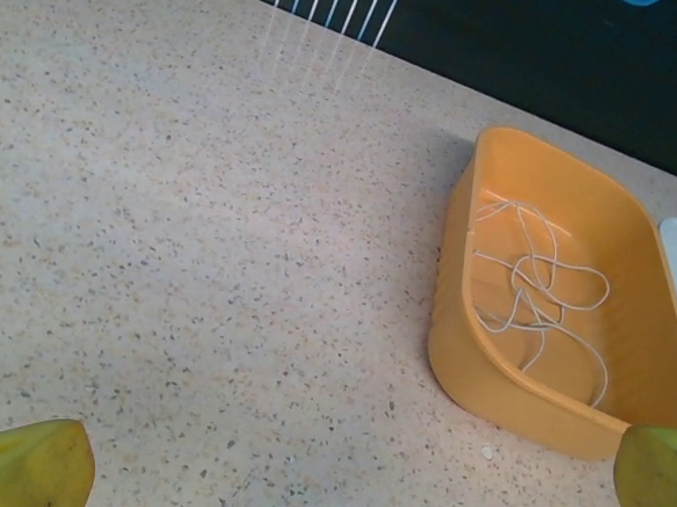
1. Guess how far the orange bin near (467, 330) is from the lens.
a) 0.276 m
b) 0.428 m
a)
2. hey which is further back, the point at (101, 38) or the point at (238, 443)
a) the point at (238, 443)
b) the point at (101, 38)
b)
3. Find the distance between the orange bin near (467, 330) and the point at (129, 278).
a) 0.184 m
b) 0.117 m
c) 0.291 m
a)
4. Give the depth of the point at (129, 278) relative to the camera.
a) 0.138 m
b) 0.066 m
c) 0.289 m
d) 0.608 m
c)
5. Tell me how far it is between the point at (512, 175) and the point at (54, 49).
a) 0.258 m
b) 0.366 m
b)
